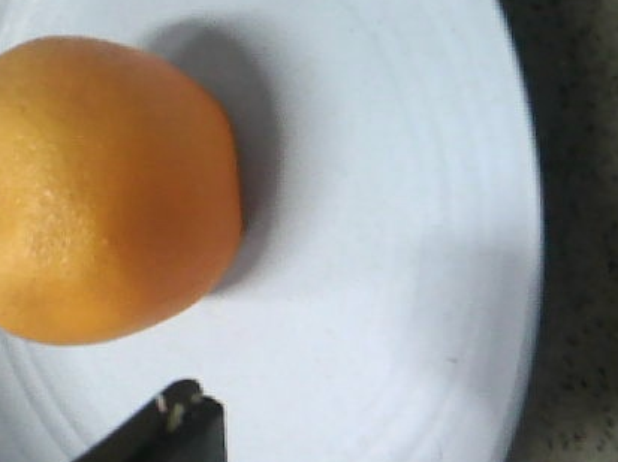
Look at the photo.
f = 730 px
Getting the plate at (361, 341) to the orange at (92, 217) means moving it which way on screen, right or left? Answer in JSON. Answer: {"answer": "left"}
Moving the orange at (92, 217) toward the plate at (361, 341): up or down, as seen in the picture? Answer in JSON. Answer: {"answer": "down"}
